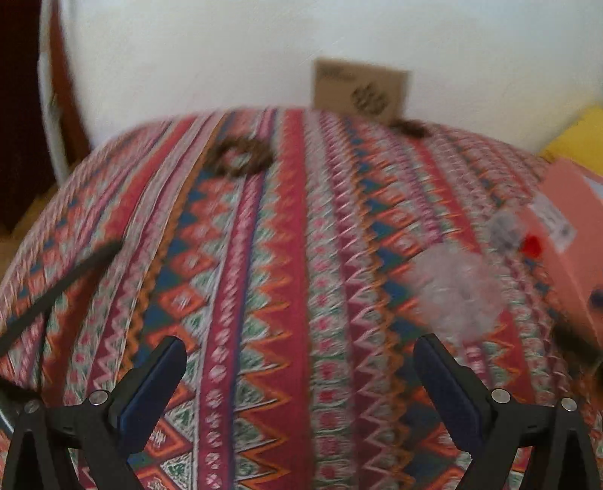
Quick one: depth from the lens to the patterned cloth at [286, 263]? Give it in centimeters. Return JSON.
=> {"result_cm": 25.6}
